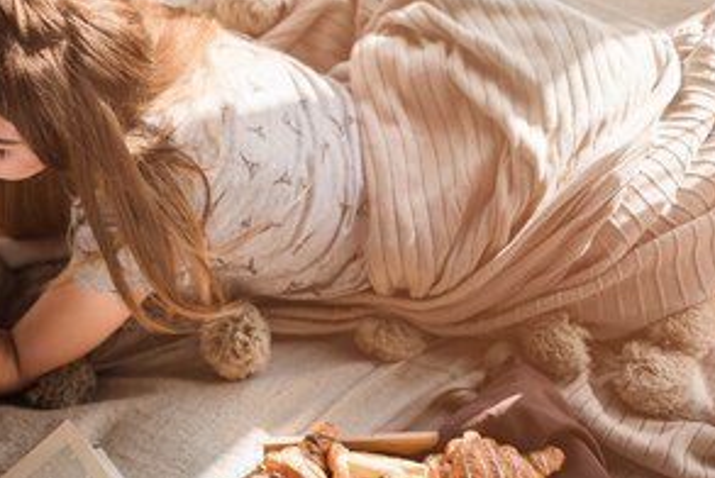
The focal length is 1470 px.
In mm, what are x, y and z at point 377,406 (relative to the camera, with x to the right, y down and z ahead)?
(24, 210, 1858)

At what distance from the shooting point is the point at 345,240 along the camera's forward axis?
185cm

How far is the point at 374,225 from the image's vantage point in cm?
184

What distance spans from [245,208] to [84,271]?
0.20 m

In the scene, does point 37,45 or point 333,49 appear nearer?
point 37,45

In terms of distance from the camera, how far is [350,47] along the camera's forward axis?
2.10m

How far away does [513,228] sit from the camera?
1862 millimetres

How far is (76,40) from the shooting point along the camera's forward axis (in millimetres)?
1552

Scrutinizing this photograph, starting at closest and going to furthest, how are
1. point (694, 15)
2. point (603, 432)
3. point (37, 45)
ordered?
1. point (37, 45)
2. point (603, 432)
3. point (694, 15)

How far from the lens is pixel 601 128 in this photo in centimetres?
189

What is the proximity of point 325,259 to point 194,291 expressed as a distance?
184 millimetres

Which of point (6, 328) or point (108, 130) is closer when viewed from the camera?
point (108, 130)

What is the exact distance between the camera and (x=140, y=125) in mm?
1615

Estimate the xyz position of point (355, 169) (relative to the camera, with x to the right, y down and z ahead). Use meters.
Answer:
(0.00, -0.09, 1.85)

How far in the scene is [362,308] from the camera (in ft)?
6.33

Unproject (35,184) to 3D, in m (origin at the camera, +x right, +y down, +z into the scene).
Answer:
(-0.41, -0.07, 1.87)

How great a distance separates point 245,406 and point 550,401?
37 centimetres

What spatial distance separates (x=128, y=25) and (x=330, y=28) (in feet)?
1.78

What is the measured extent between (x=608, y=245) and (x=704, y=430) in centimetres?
25

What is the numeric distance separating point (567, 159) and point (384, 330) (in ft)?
1.02

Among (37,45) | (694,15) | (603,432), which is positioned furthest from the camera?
(694,15)

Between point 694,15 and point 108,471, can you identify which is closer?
point 108,471

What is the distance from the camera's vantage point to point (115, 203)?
156cm
